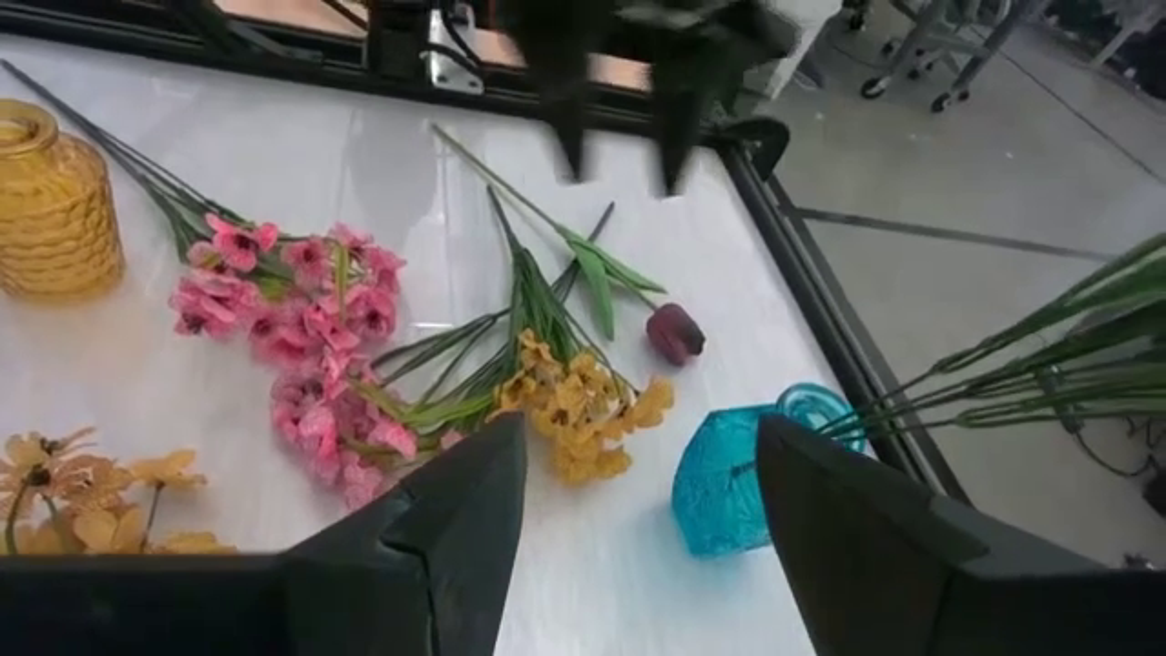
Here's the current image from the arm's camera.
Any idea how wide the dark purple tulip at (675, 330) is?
About 4.2 centimeters, judging by the image.

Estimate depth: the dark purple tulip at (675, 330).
The camera is 43.6 centimeters from the dark purple tulip at (675, 330).

